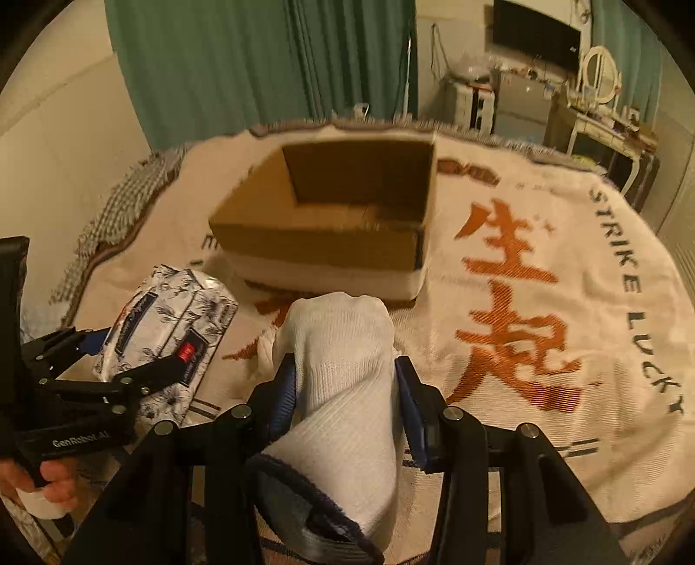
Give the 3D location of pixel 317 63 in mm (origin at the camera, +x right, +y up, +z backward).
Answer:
(-229, 1808, -1536)

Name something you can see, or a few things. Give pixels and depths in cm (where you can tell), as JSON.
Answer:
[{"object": "box", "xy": [330, 217], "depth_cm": 38.5}, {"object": "dark cuff", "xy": [311, 490]}, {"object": "cream blanket", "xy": [543, 304], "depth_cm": 26.1}]

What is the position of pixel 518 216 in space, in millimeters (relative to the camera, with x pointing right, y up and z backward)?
(273, 121, -351)

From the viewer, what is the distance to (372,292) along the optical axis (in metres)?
0.26

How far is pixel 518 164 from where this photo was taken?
43.0cm

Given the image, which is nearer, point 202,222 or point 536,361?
point 536,361

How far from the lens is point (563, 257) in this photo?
302 mm

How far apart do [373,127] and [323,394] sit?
0.61 metres

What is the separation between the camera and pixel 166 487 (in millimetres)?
43

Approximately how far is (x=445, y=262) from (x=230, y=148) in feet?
1.80

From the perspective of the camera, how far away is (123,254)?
42.4cm

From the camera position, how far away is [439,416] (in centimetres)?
7.7

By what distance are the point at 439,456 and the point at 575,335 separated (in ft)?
0.97

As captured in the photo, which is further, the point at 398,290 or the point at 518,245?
the point at 518,245

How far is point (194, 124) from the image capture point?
900 mm

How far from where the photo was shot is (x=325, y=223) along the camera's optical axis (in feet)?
1.24

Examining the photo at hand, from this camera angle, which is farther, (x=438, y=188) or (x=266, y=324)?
(x=438, y=188)

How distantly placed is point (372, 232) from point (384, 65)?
7.106ft
